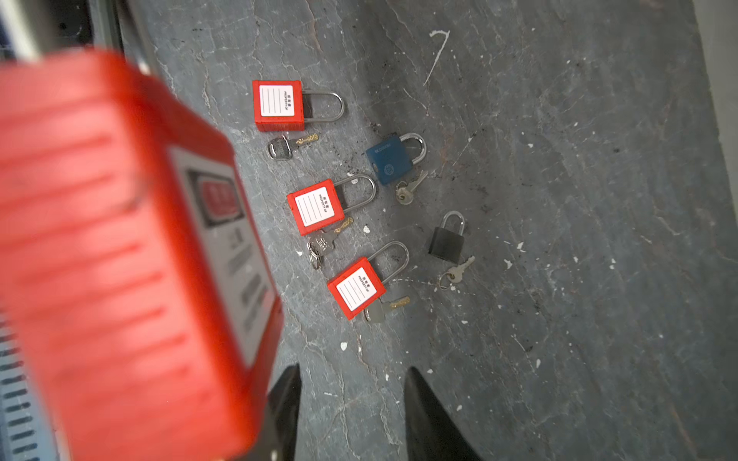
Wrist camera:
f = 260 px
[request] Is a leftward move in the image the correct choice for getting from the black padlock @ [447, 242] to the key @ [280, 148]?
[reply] Yes.
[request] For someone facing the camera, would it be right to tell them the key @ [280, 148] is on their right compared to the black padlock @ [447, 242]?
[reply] Yes.
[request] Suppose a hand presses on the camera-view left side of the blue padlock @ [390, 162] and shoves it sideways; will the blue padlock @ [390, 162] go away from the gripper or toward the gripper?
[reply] Away from the gripper.
